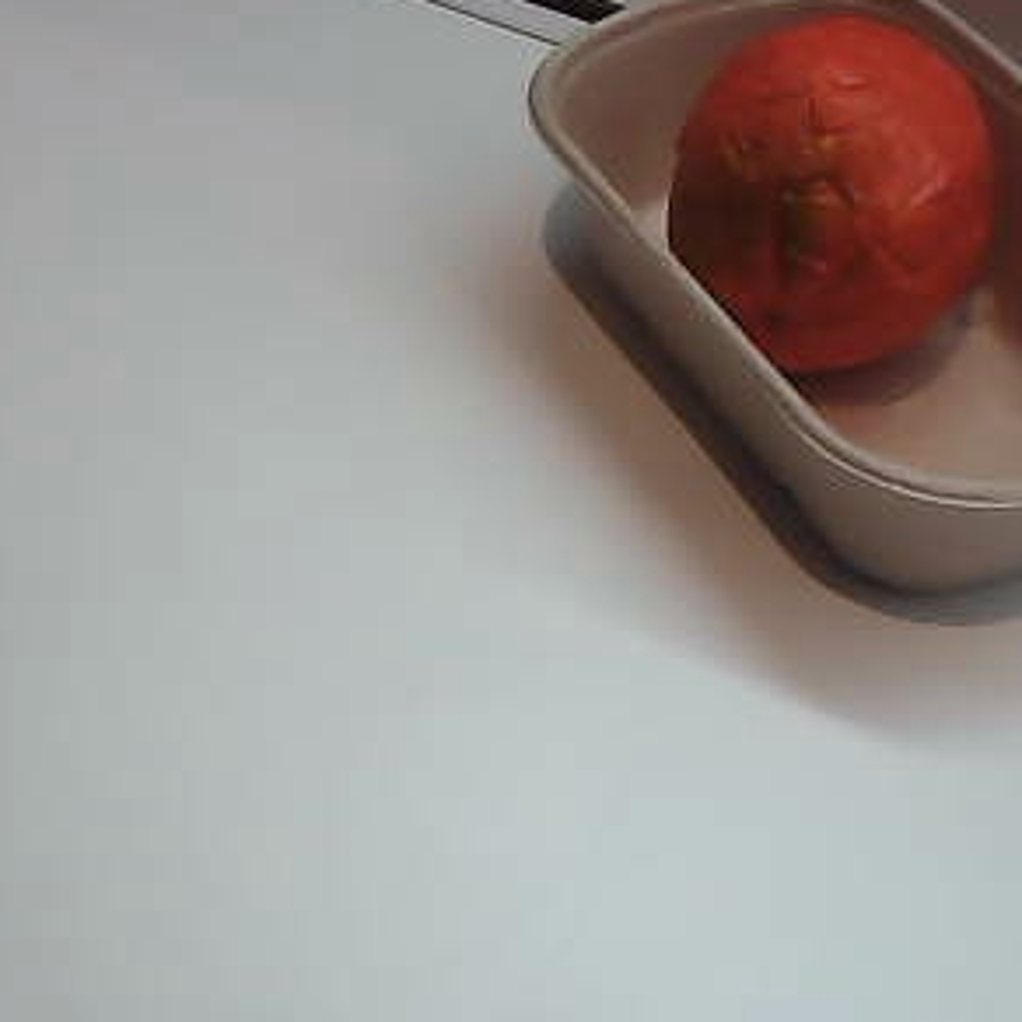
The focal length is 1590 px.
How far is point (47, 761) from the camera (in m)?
0.327
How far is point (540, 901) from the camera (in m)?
0.306
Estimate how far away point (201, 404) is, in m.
0.392
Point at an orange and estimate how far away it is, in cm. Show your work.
Position in the image: (831, 187)
Edges: (720, 68), (958, 305)
Apparent size = √((958 - 720)² + (305 - 68)²) = 336 px
True size ≈ 7.5 cm
Depth = focal length · true size / apparent size = 1590 · 7.5 / 336 = 35.5 cm
